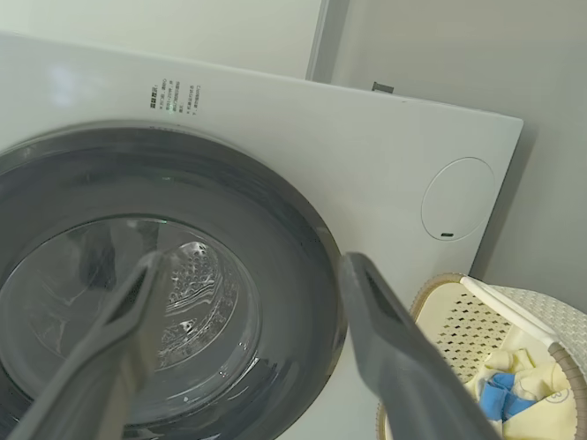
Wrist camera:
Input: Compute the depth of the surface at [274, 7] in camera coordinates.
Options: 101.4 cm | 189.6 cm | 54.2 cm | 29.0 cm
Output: 101.4 cm
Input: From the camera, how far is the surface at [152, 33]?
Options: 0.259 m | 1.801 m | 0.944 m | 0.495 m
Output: 0.944 m
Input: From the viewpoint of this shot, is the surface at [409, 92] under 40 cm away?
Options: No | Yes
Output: No
